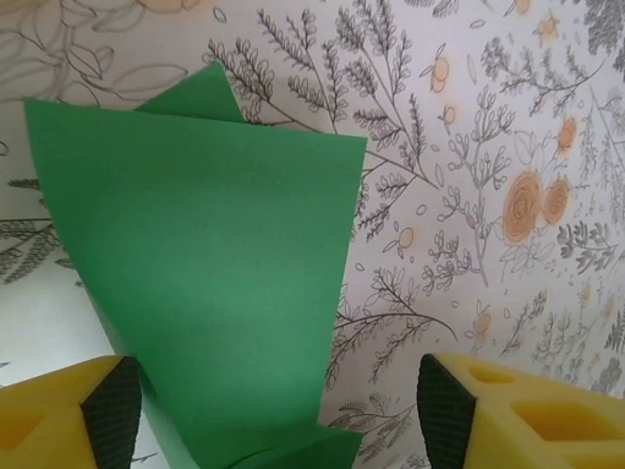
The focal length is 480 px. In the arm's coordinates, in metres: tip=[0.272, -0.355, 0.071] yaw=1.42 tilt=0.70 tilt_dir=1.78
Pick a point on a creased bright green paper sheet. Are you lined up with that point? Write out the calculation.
Creased bright green paper sheet: pixel (204, 229)
Spot straight below the gripper: (172, 299)
Error right in the image ≈ 0.010 m
Error up in the image ≈ 0.018 m
Image right, in the arm's axes = (cos(yaw), sin(yaw)) = (cos(1.42), sin(1.42)) = (0.150, 0.989)
Image up, in the arm's axes = (-sin(yaw), cos(yaw)) = (-0.989, 0.150)
Move = error right × image right + error up × image up = 0.010 × (0.150, 0.989) + 0.018 × (-0.989, 0.150) = (-0.016, 0.013) m
Target = tip + move = (0.272, -0.355) + (-0.016, 0.013) = (0.256, -0.342) m
Distance to move = √((-0.016)² + 0.013²) = 0.021 m
Lined up (within 0.02 m)? 0.021 ≥ 0.02, so no
